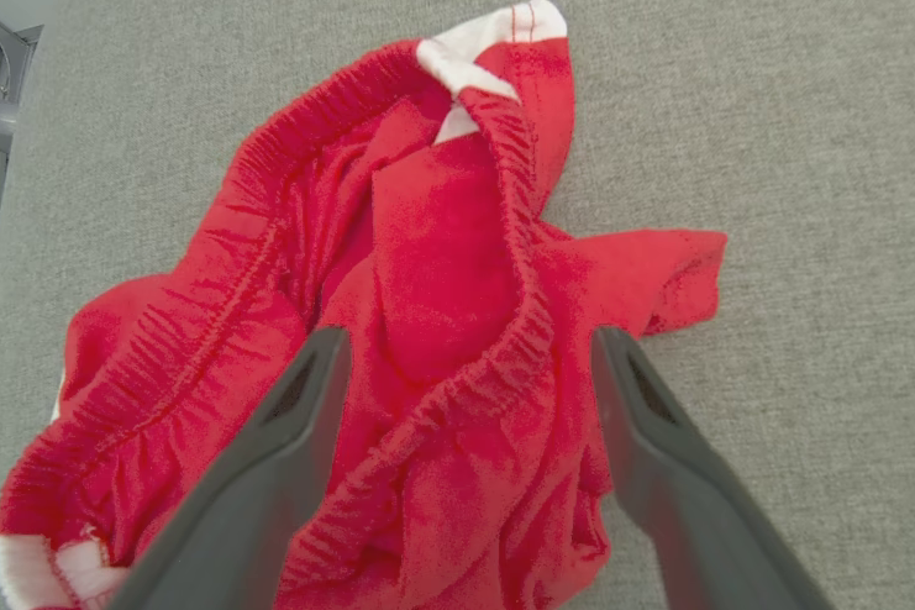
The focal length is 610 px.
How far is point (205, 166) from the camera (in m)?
0.22
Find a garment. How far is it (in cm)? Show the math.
Pixel: (371, 233)
Endpoints: (199, 228), (575, 593)
Size in the image = √((575 − 199)² + (593 − 228)²) = 524 px
Actual size ≈ 12.1 cm
Distance = focal length × actual size ÷ size in the image = 610 × 12.1 ÷ 524 = 14.1 cm
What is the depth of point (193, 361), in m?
0.14
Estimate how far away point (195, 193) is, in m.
0.22
